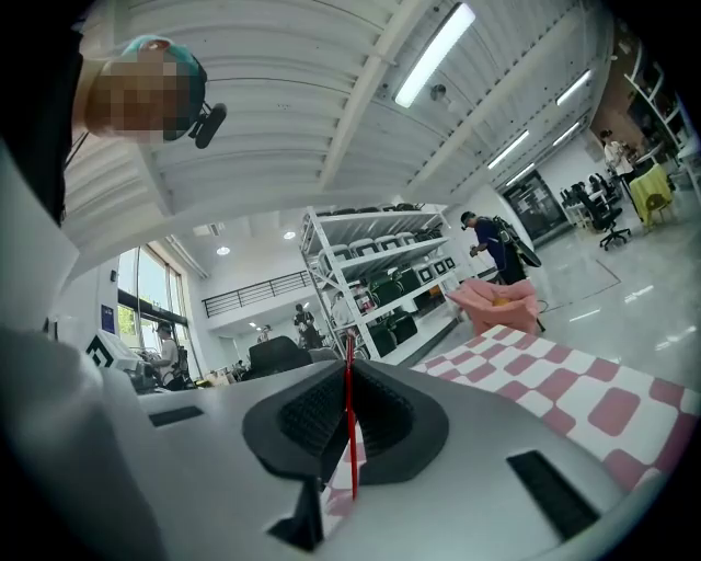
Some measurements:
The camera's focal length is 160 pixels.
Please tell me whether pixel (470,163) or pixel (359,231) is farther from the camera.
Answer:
Pixel (470,163)
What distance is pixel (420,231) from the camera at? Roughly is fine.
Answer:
201 centimetres
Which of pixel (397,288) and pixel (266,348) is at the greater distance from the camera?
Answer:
Pixel (397,288)
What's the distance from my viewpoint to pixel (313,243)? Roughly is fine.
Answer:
163 centimetres
